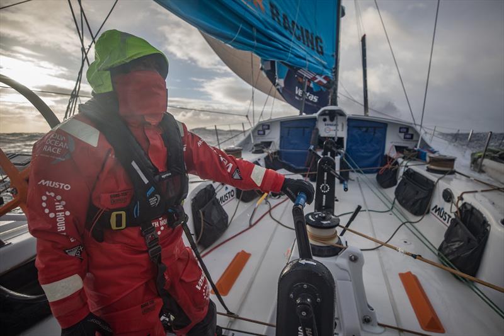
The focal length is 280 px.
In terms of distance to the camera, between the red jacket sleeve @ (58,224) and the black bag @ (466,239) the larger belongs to the black bag.
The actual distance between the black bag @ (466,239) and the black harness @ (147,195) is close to 180.0 centimeters.
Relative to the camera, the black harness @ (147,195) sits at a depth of 93.9 centimeters.
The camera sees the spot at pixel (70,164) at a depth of 83.6 centimeters.
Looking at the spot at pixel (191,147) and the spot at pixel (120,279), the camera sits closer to the spot at pixel (120,279).
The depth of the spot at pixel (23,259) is 120.1 centimeters.
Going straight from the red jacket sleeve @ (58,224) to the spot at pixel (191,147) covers 53.4 centimeters.
